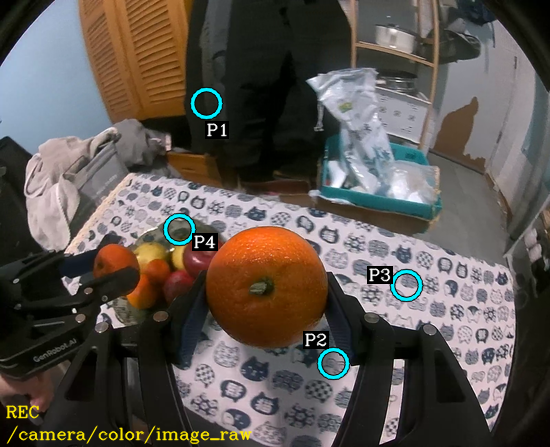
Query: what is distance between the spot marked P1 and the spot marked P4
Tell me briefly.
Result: Just about 40.3 cm.
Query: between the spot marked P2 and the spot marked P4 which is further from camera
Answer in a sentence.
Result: The spot marked P4 is more distant.
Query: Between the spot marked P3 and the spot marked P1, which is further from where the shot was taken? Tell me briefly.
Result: The spot marked P1, I'd say.
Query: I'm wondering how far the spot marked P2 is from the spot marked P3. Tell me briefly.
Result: Best guess: 18.8 cm.
